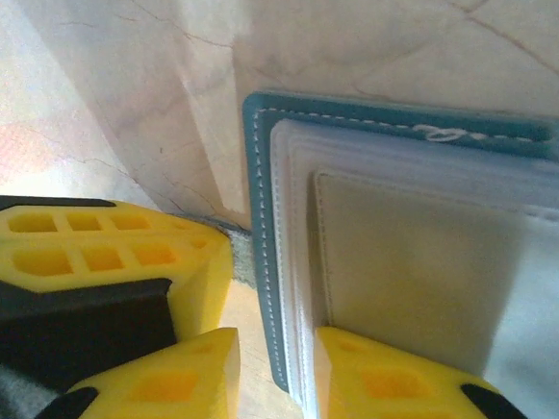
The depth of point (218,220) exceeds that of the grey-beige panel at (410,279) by 4.6 centimeters.
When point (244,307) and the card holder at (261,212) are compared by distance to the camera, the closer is the card holder at (261,212).
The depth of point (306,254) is 8.5 centimeters.
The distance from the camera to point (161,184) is 12.7 centimeters.
